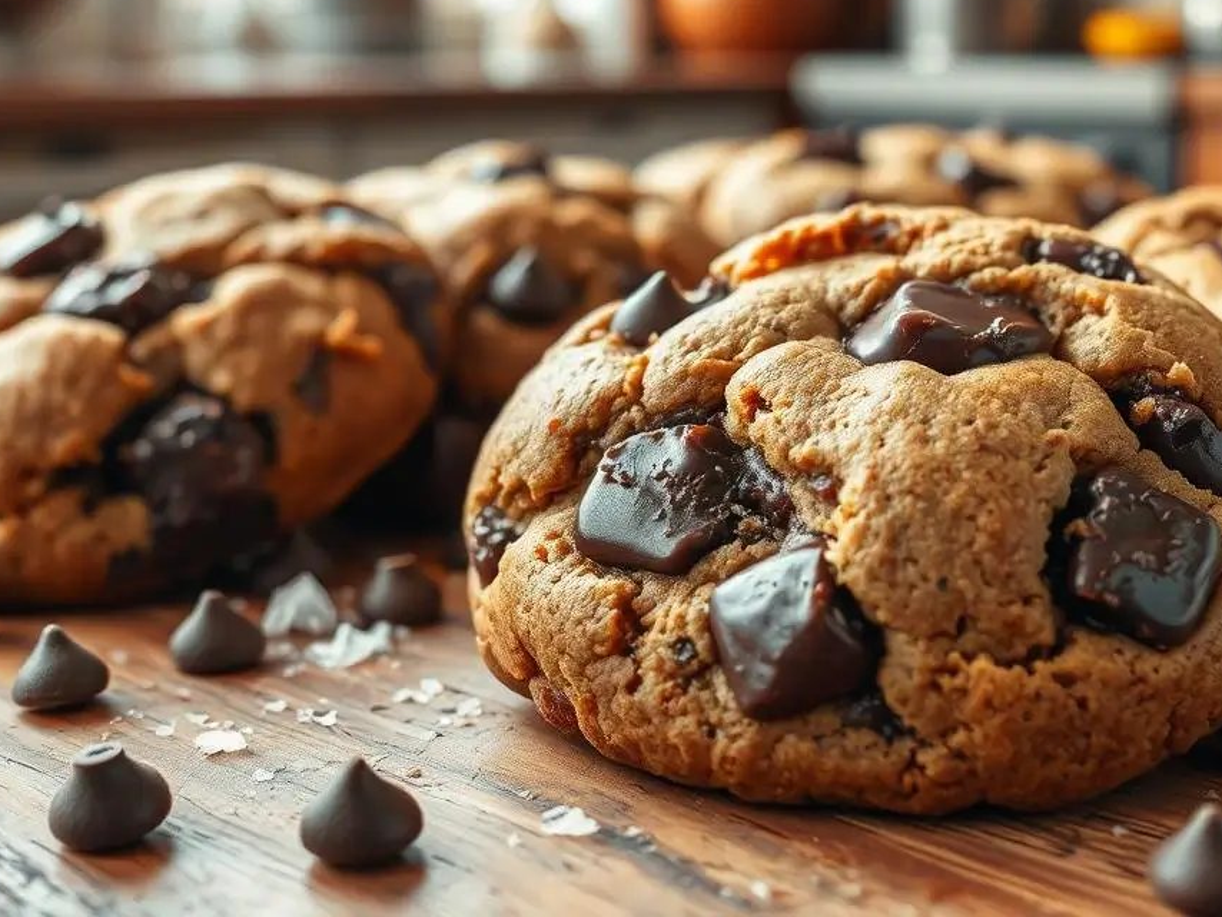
The camera is separated from the chocolate chip cookie at [893, 517] by 252 mm.
The range from the camera to the chocolate chunk at [947, 329] is 266 mm.
Relative to the camera, the chocolate chip at [790, 633] sits at a depth of 249 mm.
